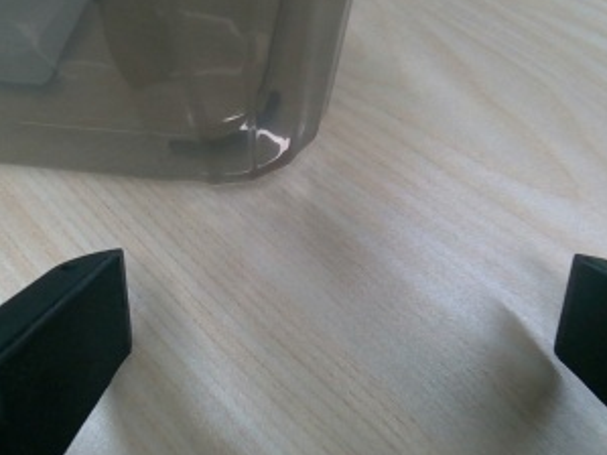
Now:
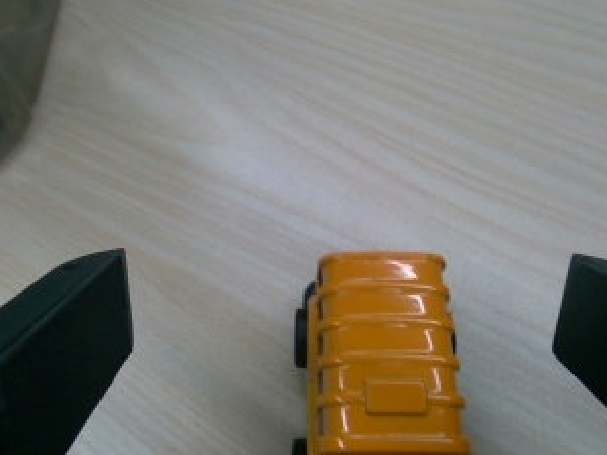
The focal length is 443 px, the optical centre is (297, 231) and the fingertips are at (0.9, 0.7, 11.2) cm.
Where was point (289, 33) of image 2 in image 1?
out of view
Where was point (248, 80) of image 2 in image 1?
[595, 110]
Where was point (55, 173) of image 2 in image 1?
[347, 194]
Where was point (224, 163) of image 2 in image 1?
[579, 226]
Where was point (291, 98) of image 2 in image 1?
out of view
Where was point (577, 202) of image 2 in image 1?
out of view
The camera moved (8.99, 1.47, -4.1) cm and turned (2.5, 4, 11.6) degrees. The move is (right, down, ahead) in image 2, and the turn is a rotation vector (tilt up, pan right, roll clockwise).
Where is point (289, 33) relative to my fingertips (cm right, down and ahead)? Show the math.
Same point in image 1: out of view, so can't triangulate
Depth by eye ≈ 19.0 cm
Right of the camera = (x - centre x) * depth / focal length = (289 - 297) * 19.0 / 443 = -0.3 cm
Down from the camera = (y - centre y) * depth / focal length = (33 - 231) * 19.0 / 443 = -8.5 cm
From the fingertips = (right, down, depth) - fingertips = (-0.3, -8.5, 19.0) - (0.9, 0.7, 11.2) = (-1.2, -9.2, 7.8) cm
Would closing now pinch that exact spot? no
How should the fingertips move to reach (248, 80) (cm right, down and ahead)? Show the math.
Same point in image 1: (595, 110)
Lens distortion: small
With the camera's turn undone = (595, 110) rotated by (-2.5, -4, -11.6) degrees = (522, 84)
Shift in x = 522 - 248 = 274 px
Pixels from centre = 522 - 297 = 225 px
Depth = (focal length * move right - pixels from centre * move ahead) / shift = (443 * 8.99 - 225 * (-4.1)) / 274 = (3982.57 - (-922.5)) / 274 = 4905.07 / 274 = 17.9 cm
Right of the camera = (x - centre x) * depth / focal length = (248 - 297) * 17.9 / 443 = -2.0 cm
Down from the camera = (y - centre y) * depth / focal length = (80 - 231) * 17.9 / 443 = -6.1 cm
From the fingertips = (right, down, depth) - fingertips = (-2.0, -6.1, 17.9) - (0.9, 0.7, 11.2) = (-2.9, -6.8, 6.7) cm
Would closing now pinch that exact spot? no
